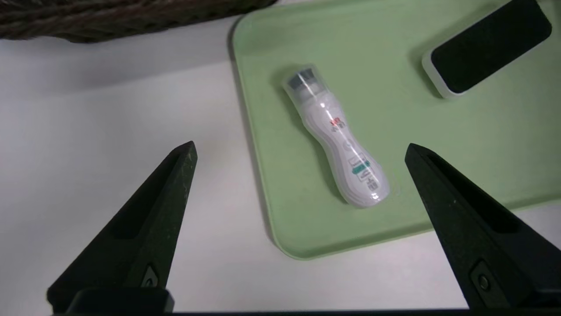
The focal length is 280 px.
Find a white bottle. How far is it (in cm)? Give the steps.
Location: (335, 135)
Edge pixels: (301, 69), (374, 205)
Apparent span = sqrt((374 - 301)^2 + (205 - 69)^2) = 154 px
Real span ≈ 14.9 cm
Depth = focal length * real span / apparent span = 280 * 14.9 / 154 = 27.1 cm
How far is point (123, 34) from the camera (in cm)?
28.9
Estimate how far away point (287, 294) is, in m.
0.299
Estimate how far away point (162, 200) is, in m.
0.087
